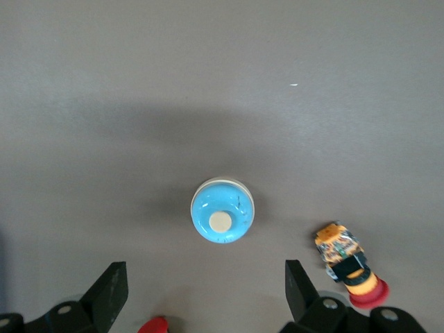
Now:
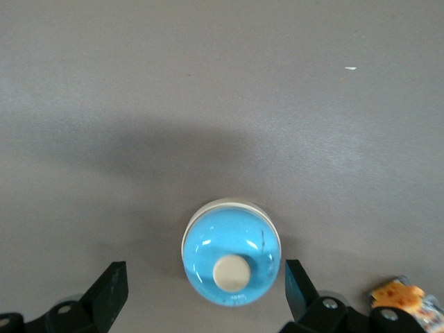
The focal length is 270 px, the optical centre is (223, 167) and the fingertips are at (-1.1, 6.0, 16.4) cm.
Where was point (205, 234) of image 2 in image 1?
[204, 200]
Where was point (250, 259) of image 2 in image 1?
[231, 213]
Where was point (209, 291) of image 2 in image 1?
[208, 233]
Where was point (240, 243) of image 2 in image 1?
[225, 204]
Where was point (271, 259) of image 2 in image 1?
[245, 213]
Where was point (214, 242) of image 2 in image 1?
[210, 204]
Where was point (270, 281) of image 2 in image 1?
[246, 226]
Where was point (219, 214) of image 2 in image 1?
[213, 187]
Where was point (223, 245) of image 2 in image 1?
[215, 206]
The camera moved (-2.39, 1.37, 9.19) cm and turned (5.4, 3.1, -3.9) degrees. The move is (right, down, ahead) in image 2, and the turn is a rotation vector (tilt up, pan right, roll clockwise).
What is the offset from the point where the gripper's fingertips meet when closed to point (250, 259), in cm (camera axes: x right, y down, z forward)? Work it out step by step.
Same point in image 1: (231, 213)
Lens distortion: small
Corrected for the turn = (231, 213) rotated by (-5.4, -3.1, 3.9) degrees = (212, 240)
Shift in x = 212 − 250 = -38 px
Pixels from centre = 212 − 223 = -11 px
Depth = (focal length × move right − pixels from centre × move ahead) / shift = (270 × (-2.39) − (-11) × 9.19) / (-38) = (-645.3 − (-101.09)) / (-38) = -544.21 / (-38) = 14.3 cm
Right of the camera = (x − centre x) × depth / focal length = (250 − 223) × 14.3 / 270 = 1.4 cm
Down from the camera = (y − centre y) × depth / focal length = (259 − 167) × 14.3 / 270 = 4.9 cm
Offset = (right, down, depth) − fingertips = (1.4, 4.9, 14.3) − (-1.1, 6.0, 16.4) = (2.5, -1.1, -2.1) cm
Between the fingers? maybe
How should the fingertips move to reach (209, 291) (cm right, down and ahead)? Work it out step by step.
Same point in image 1: (208, 233)
Lens distortion: small
Corrected for the turn = (208, 233) rotated by (-5.4, -3.1, 3.9) degrees = (187, 259)
Shift in y = 259 − 291 = -32 px
Pixels from centre = 259 − 167 = 92 px
Depth = (focal length × move down − pixels from centre × move ahead) / shift = (270 × 1.37 − 92 × 9.19) / (-32) = (369.9 − 845.48) / (-32) = -475.58 / (-32) = 14.9 cm
Right of the camera = (x − centre x) × depth / focal length = (209 − 223) × 14.9 / 270 = -0.8 cm
Down from the camera = (y − centre y) × depth / focal length = (291 − 167) × 14.9 / 270 = 6.8 cm
Offset = (right, down, depth) − fingertips = (-0.8, 6.8, 14.9) − (-1.1, 6.0, 16.4) = (0.3, 0.8, -1.5) cm
Between the fingers? yes
